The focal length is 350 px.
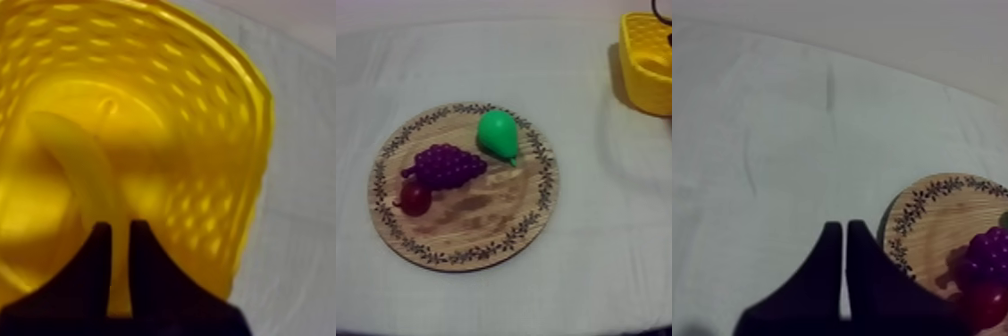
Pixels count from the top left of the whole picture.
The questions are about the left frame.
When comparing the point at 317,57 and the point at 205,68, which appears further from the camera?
the point at 317,57

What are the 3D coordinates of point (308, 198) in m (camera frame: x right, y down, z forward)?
(0.138, 0.030, 0.319)

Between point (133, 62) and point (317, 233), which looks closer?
point (133, 62)

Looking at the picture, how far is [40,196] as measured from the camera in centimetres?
24.8

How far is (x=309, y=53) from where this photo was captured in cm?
35.6

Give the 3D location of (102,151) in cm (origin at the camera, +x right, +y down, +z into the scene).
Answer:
(-5.1, -1.3, 26.8)

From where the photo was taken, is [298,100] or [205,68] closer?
[205,68]

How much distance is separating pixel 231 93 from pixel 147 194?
10.1 centimetres

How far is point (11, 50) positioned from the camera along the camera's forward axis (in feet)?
0.654

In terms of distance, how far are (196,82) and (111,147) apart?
0.084 meters

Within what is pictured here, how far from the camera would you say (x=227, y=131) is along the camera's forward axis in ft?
0.769

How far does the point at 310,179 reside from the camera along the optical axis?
32.4 cm

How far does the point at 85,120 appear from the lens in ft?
0.878

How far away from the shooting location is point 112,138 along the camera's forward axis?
272 mm

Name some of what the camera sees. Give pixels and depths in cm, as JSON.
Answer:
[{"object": "banana", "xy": [79, 165], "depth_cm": 26.1}]

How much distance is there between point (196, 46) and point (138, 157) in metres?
0.101

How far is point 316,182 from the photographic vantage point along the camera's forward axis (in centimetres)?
32.5

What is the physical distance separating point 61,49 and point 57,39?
0.011 meters
